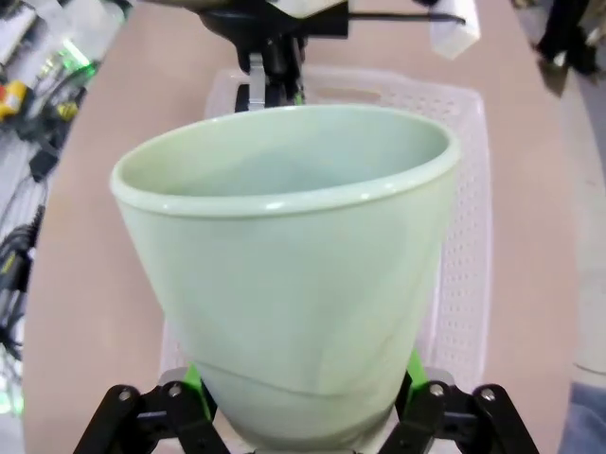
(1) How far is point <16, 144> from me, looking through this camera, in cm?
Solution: About 52.9 centimeters
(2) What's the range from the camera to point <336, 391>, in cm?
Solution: About 7.9 centimeters
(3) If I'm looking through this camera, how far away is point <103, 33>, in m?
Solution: About 0.513 meters
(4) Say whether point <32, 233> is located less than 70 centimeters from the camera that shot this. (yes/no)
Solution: Yes
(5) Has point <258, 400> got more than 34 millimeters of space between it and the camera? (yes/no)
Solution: Yes
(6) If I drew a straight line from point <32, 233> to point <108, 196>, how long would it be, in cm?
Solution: About 26.3 centimeters
